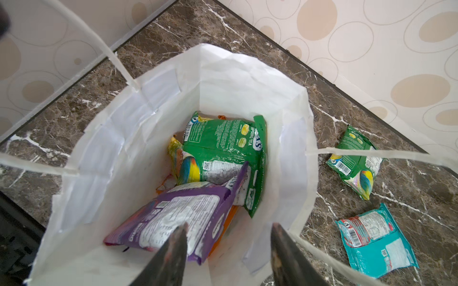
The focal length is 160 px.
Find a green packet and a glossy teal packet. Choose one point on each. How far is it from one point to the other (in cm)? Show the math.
Green packet: at (223, 143), depth ≈ 24.1 cm
Glossy teal packet: at (379, 250), depth ≈ 37.0 cm
Difference in the image plane ≈ 42.6 cm
Depth difference = 37.0 - 24.1 = 12.9 cm
Total distance = sqrt(difference in the image plane^2 + depth difference^2) = sqrt(42.6^2 + 12.9^2) = 44.5 cm
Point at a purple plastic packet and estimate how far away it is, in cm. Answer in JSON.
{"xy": [198, 203], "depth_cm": 16.1}
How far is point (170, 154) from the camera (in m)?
0.286
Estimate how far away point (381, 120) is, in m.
0.527
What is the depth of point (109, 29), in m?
0.446
